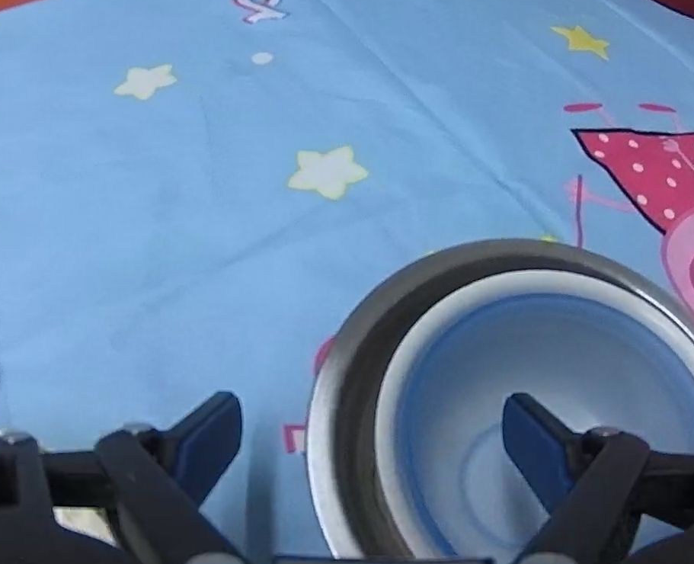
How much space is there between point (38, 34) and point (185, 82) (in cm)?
15.3

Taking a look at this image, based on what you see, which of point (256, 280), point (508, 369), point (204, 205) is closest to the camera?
point (508, 369)

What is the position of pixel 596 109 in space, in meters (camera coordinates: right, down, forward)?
(0.159, -0.110, 0.326)

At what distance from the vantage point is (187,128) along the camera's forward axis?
0.29 metres

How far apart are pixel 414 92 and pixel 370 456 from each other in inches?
9.50

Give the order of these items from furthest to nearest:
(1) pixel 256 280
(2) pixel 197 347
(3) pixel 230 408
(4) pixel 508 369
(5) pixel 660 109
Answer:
(5) pixel 660 109 → (1) pixel 256 280 → (2) pixel 197 347 → (4) pixel 508 369 → (3) pixel 230 408

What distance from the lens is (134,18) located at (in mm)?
358

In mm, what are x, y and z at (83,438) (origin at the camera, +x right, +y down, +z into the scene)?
(-95, 56, 183)

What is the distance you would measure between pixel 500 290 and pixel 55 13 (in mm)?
406

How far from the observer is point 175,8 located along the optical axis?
0.37 m

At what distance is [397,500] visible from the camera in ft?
0.42

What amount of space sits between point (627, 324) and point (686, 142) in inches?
9.60

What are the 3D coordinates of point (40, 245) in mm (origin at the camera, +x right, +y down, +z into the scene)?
(-141, -16, 233)

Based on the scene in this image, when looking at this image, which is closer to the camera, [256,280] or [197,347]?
[197,347]

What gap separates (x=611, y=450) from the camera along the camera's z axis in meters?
0.08

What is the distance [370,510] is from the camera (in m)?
0.13

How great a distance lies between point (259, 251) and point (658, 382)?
6.47 inches

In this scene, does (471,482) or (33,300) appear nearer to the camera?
(471,482)

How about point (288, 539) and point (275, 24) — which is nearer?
point (288, 539)

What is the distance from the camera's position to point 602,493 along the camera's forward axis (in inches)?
2.87

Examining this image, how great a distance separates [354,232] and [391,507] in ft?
0.47

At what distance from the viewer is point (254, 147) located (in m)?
0.28

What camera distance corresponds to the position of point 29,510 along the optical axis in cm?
6.7
